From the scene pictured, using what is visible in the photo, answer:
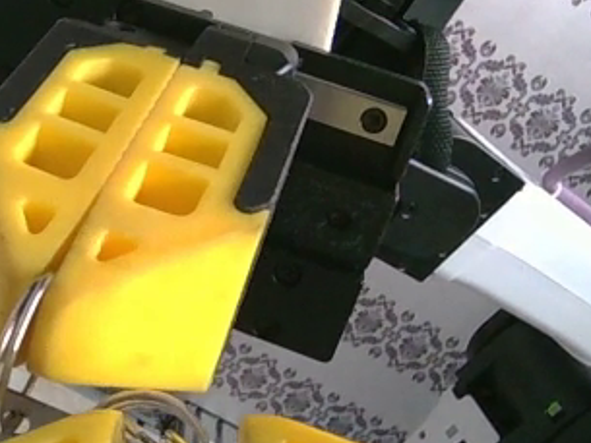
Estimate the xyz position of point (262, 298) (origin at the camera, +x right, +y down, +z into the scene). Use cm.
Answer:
(-0.8, 1.8, 18.4)

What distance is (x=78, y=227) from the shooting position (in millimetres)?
110

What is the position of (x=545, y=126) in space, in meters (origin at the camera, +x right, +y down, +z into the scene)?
(0.232, -0.091, 0.755)

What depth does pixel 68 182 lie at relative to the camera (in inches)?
4.48

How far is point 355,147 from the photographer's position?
0.587ft

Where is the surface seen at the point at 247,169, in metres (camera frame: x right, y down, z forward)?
(-0.008, -0.009, 0.127)

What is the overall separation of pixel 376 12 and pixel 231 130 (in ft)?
0.40

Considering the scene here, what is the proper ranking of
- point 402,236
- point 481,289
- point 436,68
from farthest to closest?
point 481,289 > point 402,236 > point 436,68

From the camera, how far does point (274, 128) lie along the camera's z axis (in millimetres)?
137

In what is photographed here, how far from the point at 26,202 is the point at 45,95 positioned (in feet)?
0.08

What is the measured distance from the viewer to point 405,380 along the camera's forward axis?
886mm

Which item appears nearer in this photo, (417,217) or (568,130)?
(417,217)

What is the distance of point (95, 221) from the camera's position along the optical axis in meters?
0.11

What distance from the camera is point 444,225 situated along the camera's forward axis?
0.927 ft

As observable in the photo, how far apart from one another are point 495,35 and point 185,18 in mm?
598

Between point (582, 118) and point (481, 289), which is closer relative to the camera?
point (481, 289)

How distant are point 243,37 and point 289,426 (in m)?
0.09

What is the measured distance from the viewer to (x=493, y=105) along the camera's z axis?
74.2 cm

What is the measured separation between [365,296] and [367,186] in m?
0.66

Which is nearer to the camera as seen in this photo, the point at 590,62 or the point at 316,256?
the point at 316,256

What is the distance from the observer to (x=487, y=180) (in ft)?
0.99

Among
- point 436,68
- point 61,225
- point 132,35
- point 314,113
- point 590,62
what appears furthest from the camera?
point 590,62

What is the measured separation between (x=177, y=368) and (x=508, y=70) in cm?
66.2
